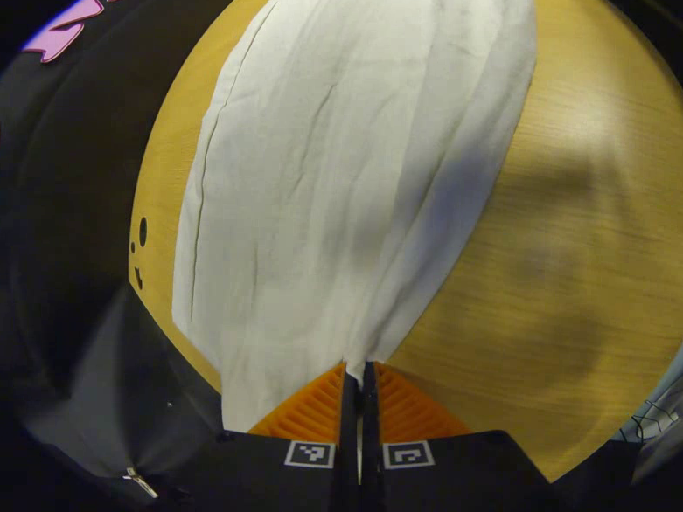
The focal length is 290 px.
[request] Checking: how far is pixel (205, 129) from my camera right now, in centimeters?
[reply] I'd say 24.0 cm.
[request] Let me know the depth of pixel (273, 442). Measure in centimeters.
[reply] The depth is 6.6 cm.
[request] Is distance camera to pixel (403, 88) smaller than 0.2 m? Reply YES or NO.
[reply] YES
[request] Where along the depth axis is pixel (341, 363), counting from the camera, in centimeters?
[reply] Pixel (341, 363) sits about 14.0 cm away.
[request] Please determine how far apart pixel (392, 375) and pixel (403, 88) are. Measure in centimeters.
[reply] approx 16.1 cm
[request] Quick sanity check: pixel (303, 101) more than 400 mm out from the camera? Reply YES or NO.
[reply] NO
